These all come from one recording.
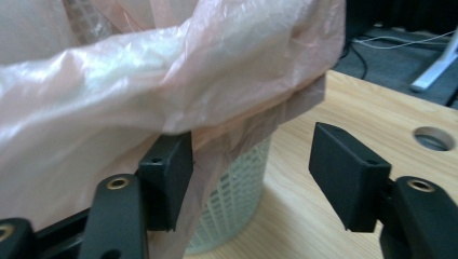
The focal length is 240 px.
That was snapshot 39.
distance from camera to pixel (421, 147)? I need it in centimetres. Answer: 33.2 cm
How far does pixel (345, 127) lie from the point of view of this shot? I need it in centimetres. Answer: 37.8 cm
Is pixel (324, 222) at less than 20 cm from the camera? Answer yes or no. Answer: no
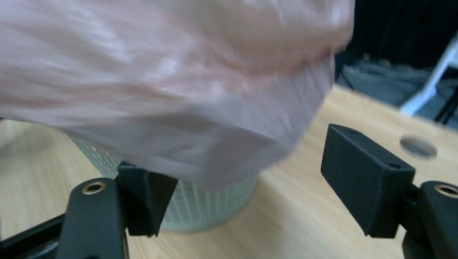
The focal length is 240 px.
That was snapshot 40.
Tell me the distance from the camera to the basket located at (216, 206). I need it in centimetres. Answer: 24.3 cm
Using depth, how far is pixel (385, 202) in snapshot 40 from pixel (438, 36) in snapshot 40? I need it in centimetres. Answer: 217.1 cm
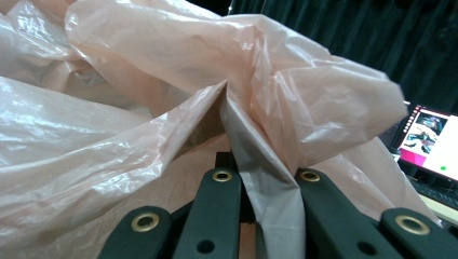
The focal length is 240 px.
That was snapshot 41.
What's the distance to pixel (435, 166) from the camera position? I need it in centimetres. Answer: 133.6 cm
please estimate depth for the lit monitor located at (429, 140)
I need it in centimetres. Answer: 135.8 cm
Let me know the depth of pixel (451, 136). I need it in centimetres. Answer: 130.4 cm
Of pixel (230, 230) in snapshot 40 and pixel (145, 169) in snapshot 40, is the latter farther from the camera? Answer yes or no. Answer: no
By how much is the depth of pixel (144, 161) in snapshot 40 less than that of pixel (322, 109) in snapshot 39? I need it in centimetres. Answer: 34.2 cm
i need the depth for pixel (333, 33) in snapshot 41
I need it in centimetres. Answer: 188.1 cm
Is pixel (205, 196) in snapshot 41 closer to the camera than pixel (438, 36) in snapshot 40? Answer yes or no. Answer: yes
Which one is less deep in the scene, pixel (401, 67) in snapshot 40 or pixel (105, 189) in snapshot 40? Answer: pixel (105, 189) in snapshot 40
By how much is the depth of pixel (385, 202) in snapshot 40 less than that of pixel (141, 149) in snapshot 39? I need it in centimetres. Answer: 3.2 cm
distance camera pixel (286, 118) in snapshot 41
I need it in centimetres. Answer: 8.1 cm
